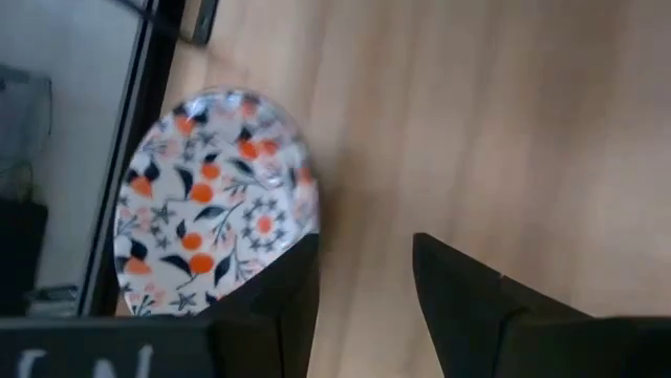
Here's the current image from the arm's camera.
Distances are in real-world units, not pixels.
what is distance between the spot at x=30, y=89 and the spot at x=340, y=315 -> It comes to 2738 millimetres.
At which pixel can you see a white floral mini bowl, and how far away, in millimetres? Don't guess: give can't see it if it isn't shown. -> x=215, y=200, 200 millimetres
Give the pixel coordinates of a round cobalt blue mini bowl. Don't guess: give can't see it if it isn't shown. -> can't see it
Less than 80 millimetres between the lens and the spot at x=321, y=351? True or false? -> False.
